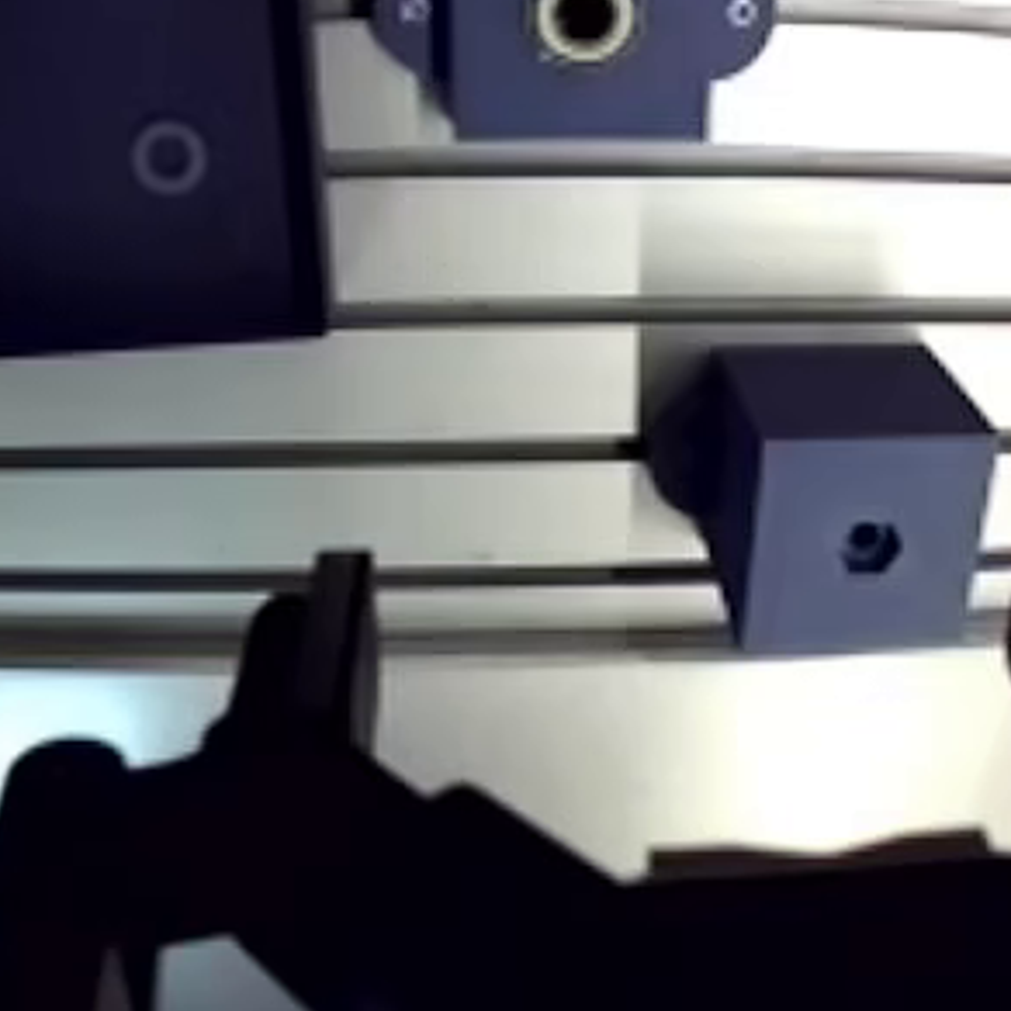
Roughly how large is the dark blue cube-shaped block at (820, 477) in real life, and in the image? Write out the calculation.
True size ~ 9.8 cm
Opposite edges: (820, 347), (820, 652)
Size in pixels = 652 - 347 = 305 px
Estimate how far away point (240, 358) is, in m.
0.432
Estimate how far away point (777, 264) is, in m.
0.422
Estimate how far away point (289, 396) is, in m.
0.439
